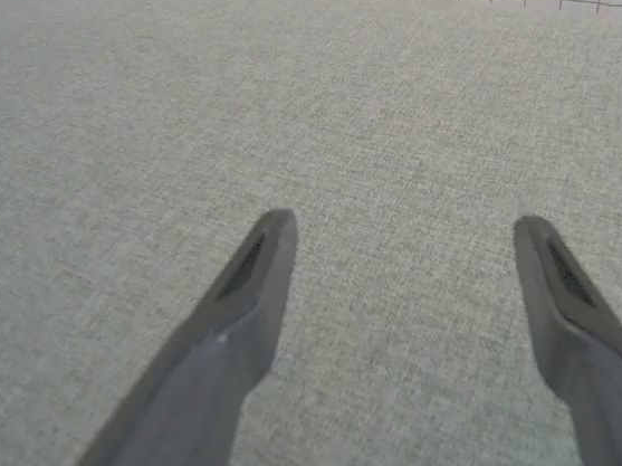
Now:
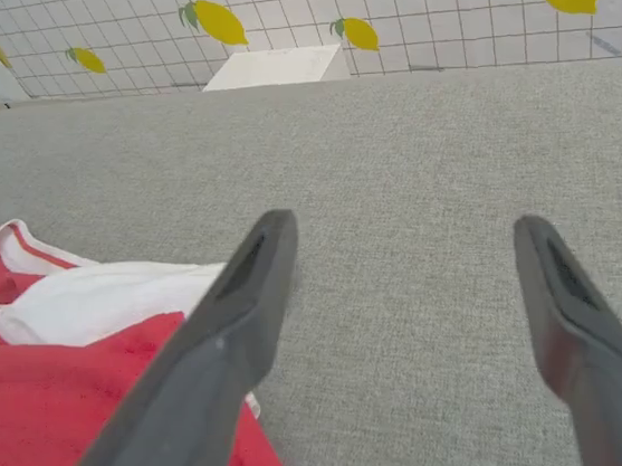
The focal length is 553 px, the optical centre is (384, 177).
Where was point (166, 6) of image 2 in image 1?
out of view
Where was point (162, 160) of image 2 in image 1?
[203, 60]
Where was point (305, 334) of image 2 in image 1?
out of view
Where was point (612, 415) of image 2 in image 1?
on the gripper
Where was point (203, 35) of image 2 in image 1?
out of view
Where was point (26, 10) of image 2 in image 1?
out of view
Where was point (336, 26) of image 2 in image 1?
out of view
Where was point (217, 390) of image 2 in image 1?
on the gripper
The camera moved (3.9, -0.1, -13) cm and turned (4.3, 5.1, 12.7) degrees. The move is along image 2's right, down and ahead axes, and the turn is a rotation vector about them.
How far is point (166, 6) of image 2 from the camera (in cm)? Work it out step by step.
In image 1: out of view, so can't triangulate
Depth ≈ 99.2 cm
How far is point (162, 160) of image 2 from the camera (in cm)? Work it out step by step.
In image 1: (203, 60)
Lens distortion: small
Without the rotation = (203, 60) rotated by (-4.3, -5.1, -12.7) degrees = (132, 148)
Disparity in x = 132 − 162 = -30 px
Pixels from centre = 132 − 384 = -252 px
Depth = (focal length × move right − pixels from centre × move ahead) / disparity = (553 × 3.9 − (-252) × (-13)) / (-30) = (2156.7 − 3276) / (-30) = -1119.3 / (-30) = 37.3 cm
